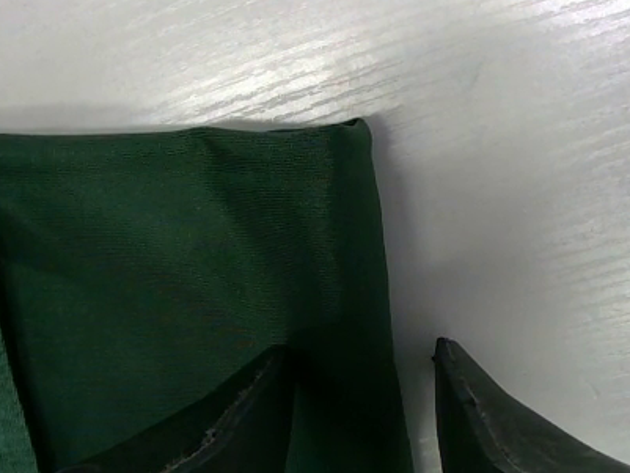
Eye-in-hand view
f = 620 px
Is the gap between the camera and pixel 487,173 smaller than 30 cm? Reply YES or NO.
YES.
